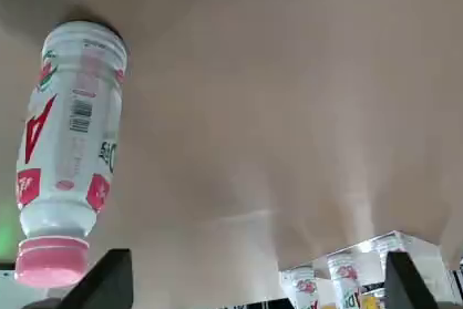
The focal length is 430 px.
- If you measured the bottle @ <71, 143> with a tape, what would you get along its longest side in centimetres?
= 20.4
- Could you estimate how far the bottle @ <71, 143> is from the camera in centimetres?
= 29.3
